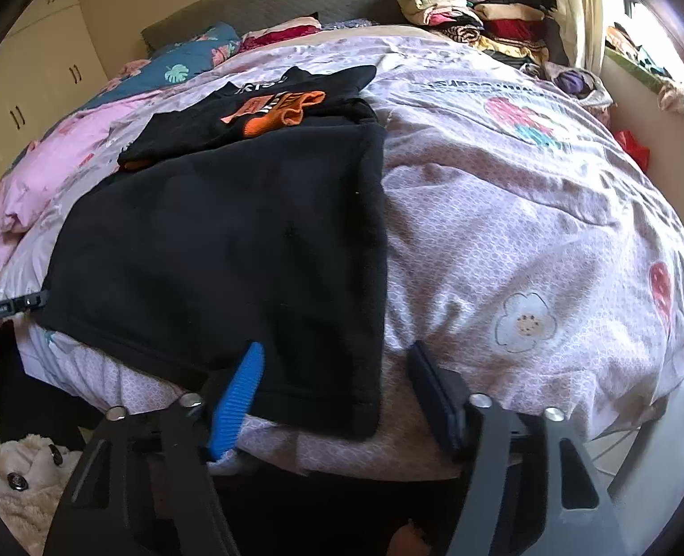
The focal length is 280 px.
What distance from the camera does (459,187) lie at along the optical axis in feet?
0.489

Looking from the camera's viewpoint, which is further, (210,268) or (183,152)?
(183,152)

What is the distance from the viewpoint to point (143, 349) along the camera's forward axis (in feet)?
0.442

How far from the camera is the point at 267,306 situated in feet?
0.417

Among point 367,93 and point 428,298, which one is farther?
point 367,93

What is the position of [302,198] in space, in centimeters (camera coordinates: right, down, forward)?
(-2.3, -4.8, 15.9)

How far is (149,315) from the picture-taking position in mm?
137

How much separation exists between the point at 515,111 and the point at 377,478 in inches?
14.09

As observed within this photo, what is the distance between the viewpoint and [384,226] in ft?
0.459

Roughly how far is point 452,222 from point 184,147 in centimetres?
28.6

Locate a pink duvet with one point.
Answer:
(47, 172)

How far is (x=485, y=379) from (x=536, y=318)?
3.9 centimetres

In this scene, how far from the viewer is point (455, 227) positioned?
13.7 cm

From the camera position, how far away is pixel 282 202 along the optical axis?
0.160 m

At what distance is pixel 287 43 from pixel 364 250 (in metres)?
1.367

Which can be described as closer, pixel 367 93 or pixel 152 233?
pixel 152 233

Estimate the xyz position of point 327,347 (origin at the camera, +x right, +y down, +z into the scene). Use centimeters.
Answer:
(-0.6, 2.9, 11.3)

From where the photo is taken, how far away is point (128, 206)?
203mm
